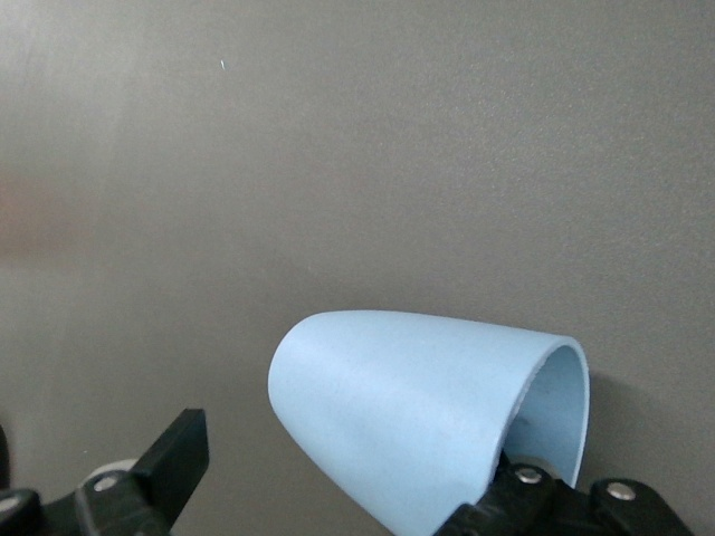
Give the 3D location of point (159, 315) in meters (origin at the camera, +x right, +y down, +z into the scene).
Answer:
(-0.155, 0.033, 0.330)

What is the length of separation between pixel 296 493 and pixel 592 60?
24.7 centimetres

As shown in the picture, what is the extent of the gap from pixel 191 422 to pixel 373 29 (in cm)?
21.3

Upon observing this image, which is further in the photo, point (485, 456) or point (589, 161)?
point (589, 161)

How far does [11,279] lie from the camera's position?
0.534m

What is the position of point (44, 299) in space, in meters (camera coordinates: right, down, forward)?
(-0.345, 0.029, 0.467)

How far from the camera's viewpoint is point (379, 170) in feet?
0.729

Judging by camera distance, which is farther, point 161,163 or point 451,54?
point 161,163

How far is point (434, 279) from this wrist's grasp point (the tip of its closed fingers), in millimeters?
81

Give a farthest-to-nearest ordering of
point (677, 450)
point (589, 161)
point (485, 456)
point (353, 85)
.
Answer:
point (353, 85) > point (589, 161) > point (677, 450) > point (485, 456)

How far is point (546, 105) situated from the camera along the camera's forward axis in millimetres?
176

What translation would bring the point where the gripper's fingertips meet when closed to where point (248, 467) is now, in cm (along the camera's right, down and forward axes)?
(-5.7, 5.4, 9.4)

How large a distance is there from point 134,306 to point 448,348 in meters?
0.308

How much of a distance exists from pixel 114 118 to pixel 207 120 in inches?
6.00

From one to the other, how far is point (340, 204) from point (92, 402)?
310mm

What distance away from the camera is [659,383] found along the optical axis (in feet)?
0.477

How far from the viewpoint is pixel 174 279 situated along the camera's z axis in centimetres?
32.2

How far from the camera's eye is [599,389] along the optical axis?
156 mm

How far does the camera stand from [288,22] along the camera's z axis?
0.901ft

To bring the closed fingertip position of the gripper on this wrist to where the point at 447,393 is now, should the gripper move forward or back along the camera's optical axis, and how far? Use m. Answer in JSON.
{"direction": "back", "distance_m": 0.047}

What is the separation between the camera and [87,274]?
409 mm

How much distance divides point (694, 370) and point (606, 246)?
0.049 m

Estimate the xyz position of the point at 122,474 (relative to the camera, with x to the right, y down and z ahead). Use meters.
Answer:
(-0.061, 0.051, 0.109)

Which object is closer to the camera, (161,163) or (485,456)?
(485,456)

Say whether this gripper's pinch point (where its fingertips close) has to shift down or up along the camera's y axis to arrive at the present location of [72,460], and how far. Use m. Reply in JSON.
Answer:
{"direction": "down", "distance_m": 0.110}

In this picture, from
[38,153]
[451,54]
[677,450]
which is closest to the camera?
[677,450]

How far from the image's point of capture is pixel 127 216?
37.3 cm
